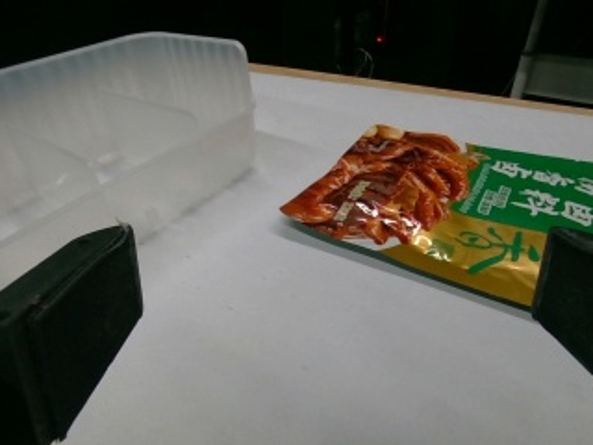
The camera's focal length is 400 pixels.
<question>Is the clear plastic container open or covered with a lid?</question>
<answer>The clear plastic container is open, with no lid on it.</answer>
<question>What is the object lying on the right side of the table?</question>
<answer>It is a green and gold food packet with a picture of reddish-brown food on it.</answer>
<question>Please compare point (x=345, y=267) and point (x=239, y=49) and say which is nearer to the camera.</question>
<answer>point (x=345, y=267)</answer>
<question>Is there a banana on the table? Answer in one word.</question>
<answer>No</answer>
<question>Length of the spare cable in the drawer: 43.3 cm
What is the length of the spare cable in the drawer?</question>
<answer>The spare cable in the drawer is 43.3 cm long.</answer>
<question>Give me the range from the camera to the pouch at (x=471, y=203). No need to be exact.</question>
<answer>26 cm</answer>
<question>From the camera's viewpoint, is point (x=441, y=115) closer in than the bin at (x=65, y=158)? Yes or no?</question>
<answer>no</answer>
